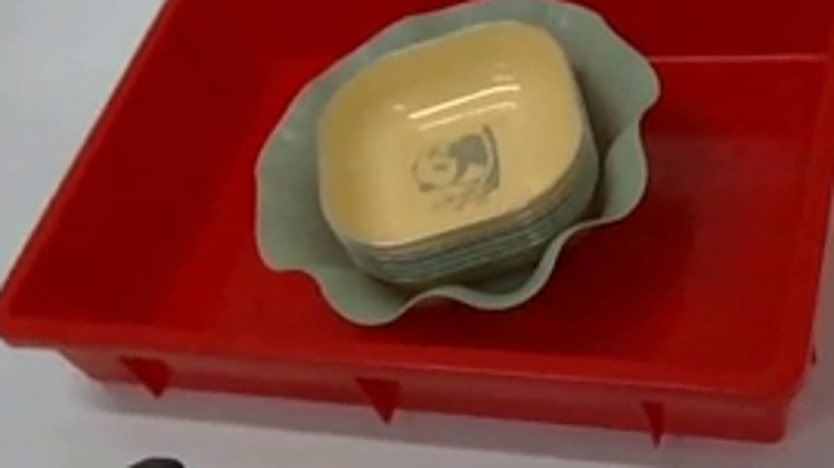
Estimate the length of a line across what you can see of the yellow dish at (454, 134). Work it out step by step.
Physical span ≈ 14.8 cm
Opposite edges: (321, 170), (582, 102)
Span in the image = √((582 − 321)² + (170 − 102)²) = 270 px
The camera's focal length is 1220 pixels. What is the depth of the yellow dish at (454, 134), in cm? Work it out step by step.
Distance from the camera = focal length × physical span / span in the image = 1220 × 14.8 / 270 = 66.9 cm
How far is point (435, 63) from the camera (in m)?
0.69
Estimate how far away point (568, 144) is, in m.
0.62
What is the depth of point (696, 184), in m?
0.68
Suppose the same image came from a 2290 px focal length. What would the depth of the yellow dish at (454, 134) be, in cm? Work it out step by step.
Distance from the camera = focal length × physical span / span in the image = 2290 × 14.8 / 270 = 125.5 cm
